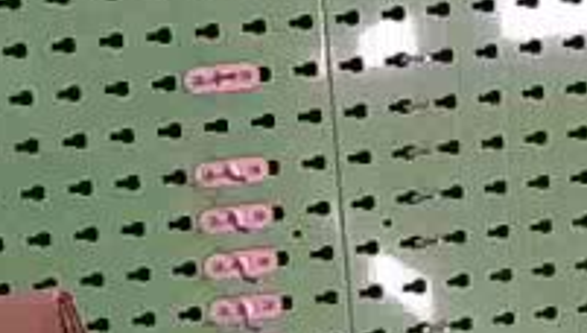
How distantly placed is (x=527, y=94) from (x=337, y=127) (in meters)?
0.210

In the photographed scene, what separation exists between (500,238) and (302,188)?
0.739ft

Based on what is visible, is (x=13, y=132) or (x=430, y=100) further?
(x=430, y=100)

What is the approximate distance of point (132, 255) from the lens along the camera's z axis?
2.131ft

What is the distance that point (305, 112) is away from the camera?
66.1cm

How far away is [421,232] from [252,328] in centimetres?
20.9

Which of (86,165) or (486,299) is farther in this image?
(486,299)

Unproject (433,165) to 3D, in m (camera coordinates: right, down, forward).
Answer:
(0.147, -0.002, 0.691)

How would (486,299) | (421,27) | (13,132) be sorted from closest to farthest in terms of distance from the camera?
1. (13,132)
2. (421,27)
3. (486,299)

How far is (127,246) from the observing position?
2.123 feet

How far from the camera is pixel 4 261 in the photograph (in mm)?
627

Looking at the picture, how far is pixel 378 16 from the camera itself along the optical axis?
0.661 meters

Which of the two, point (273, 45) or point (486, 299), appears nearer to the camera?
point (273, 45)

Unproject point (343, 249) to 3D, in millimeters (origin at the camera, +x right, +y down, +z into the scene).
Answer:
(51, 88, 686)

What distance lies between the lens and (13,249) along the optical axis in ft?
2.058

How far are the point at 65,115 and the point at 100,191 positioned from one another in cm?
8.6

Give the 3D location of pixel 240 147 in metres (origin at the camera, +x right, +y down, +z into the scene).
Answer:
(-0.056, -0.020, 0.655)

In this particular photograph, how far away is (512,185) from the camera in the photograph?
2.322 feet

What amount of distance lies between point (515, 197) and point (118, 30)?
1.500 feet

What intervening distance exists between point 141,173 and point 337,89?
221 mm

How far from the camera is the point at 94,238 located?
64.8cm

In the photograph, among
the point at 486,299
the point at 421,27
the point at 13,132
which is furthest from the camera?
the point at 486,299

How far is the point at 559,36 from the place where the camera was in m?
0.696
